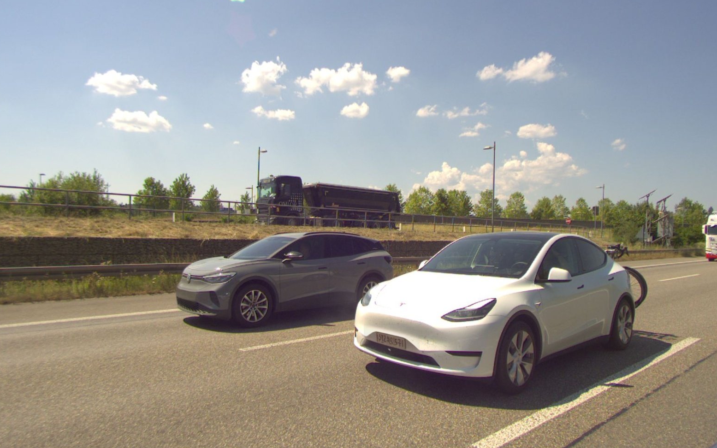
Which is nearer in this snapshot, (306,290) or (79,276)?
(306,290)

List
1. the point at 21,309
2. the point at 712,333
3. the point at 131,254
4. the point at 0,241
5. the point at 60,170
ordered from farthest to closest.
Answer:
the point at 60,170, the point at 131,254, the point at 0,241, the point at 21,309, the point at 712,333

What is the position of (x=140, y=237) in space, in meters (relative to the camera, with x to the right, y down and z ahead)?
(-7.24, 0.43, 14.97)

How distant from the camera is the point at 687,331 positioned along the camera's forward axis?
304 inches

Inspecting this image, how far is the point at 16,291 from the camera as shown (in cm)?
1036

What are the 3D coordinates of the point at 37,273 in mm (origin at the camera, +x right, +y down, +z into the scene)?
(-7639, 1119, 10590)

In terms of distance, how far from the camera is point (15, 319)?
26.3ft

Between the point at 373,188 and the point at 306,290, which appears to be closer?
the point at 306,290

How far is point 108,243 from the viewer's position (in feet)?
46.5

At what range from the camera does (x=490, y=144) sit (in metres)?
33.3

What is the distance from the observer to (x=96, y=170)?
4228 cm

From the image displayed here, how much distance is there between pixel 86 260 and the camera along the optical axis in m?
13.8

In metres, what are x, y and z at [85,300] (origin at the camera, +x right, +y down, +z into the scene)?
(-6.48, 1.75, 10.62)

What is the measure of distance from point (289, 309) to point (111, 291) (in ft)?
19.8

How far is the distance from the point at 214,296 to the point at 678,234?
60910 millimetres

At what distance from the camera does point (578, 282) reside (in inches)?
220

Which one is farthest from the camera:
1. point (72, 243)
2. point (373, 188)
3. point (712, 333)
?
point (373, 188)

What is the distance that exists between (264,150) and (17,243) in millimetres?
23467

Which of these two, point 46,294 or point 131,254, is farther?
point 131,254

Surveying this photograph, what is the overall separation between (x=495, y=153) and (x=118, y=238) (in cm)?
2615

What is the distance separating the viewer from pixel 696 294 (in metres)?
12.9

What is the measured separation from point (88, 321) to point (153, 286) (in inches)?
171

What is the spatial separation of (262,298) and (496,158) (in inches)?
1117
